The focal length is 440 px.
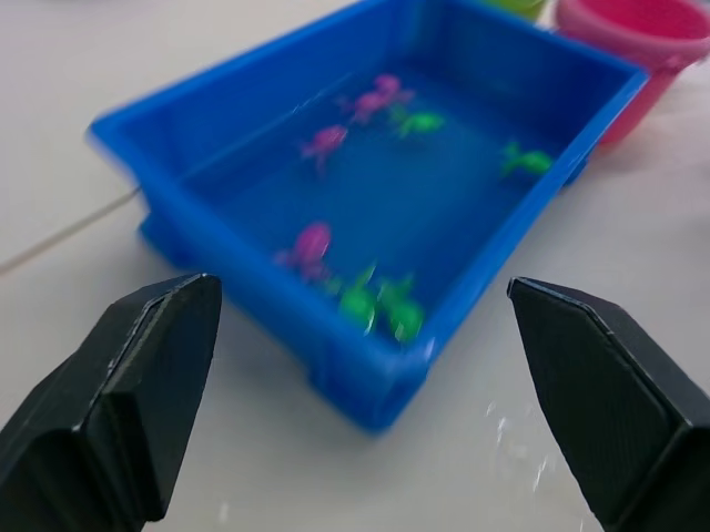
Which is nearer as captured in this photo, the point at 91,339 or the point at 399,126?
the point at 91,339

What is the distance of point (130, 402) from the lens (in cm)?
5.7

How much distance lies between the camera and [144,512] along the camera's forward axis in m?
0.065

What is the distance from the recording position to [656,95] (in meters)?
0.326

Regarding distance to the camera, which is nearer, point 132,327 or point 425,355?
point 132,327

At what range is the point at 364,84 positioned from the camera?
1.131ft

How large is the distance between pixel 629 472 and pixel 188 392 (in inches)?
2.77

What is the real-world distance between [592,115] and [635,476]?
32.4 centimetres

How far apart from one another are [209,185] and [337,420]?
0.162 metres

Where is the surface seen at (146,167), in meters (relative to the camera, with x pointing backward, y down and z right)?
(-0.182, -0.041, -0.087)

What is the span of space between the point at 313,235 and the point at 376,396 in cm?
10.2

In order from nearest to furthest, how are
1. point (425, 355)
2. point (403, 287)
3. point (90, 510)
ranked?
point (90, 510)
point (425, 355)
point (403, 287)

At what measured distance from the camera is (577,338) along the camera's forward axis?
2.88 inches

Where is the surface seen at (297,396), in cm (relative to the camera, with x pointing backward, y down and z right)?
(-20.7, 6.2, -2.7)

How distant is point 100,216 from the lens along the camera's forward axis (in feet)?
0.879

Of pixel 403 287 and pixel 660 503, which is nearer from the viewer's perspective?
pixel 660 503

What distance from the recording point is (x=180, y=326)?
0.242 feet

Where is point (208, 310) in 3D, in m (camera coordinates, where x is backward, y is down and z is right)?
(-0.091, 0.010, -0.031)

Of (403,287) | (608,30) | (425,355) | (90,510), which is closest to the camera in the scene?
(90,510)

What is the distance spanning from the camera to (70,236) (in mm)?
261

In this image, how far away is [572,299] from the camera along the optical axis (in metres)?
0.075

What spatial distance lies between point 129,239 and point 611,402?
0.261 meters

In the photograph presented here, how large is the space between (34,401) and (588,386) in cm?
8.1
